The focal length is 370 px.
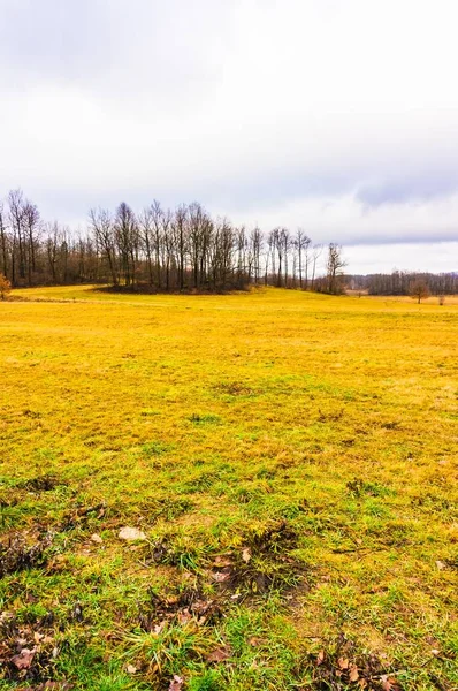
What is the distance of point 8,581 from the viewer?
3.00m

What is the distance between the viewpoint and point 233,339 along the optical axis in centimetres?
1691

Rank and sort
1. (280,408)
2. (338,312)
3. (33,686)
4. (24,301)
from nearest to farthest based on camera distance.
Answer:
(33,686), (280,408), (338,312), (24,301)

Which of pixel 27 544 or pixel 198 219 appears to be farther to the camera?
pixel 198 219

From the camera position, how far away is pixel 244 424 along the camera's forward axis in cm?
657

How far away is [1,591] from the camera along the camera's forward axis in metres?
2.90

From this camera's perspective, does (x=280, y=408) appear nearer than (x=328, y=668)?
No

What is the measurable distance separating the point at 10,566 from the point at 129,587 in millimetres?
1117

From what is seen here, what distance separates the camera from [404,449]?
18.0 ft

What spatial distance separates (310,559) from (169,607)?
1.26 metres

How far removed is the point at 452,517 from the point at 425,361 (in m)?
9.69

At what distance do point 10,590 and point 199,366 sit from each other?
843 centimetres

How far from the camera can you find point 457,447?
5547 mm

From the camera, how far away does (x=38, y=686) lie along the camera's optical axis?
7.31 feet

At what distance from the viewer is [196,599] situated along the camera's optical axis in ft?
9.30

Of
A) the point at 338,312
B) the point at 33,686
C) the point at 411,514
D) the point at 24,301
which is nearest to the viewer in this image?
the point at 33,686

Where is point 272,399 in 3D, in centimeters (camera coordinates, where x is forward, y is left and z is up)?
(811, -96, -119)

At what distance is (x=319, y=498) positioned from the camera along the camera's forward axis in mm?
4164

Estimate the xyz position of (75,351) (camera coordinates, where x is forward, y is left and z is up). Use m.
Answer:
(13.51, 5.67, -0.23)

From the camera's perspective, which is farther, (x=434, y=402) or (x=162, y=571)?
(x=434, y=402)

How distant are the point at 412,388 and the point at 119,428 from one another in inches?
273

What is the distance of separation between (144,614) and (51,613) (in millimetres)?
675

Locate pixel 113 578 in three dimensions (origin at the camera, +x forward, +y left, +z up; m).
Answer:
(3.03, 0.96, -1.93)
